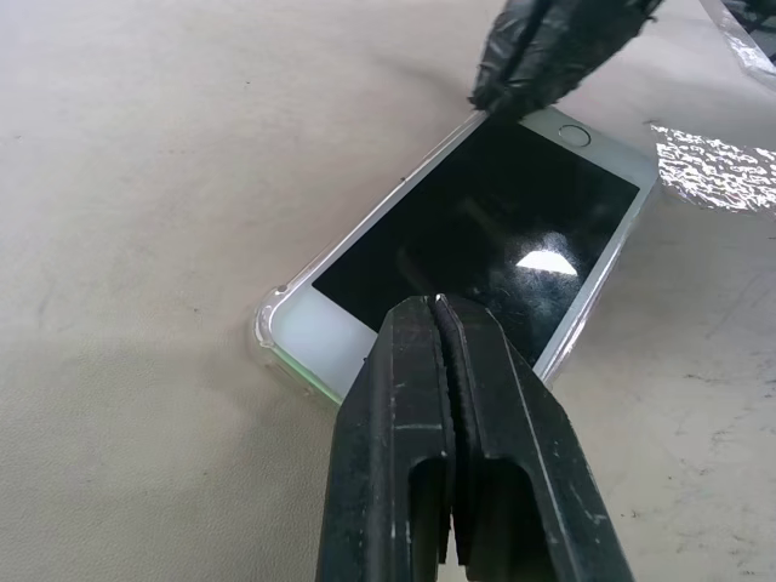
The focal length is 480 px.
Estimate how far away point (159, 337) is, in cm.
9.7
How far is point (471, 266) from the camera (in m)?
0.120
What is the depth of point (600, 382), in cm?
11.0
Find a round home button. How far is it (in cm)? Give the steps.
Location: (572, 133)
Opposite edges: (557, 130), (590, 140)
Size in the image = sqrt((590 - 557)**2 + (140 - 130)**2) = 34 px
Real size ~ 1.2 cm
Depth = focal length * real size / size in the image = 480 * 1.2 / 34 = 16.9 cm
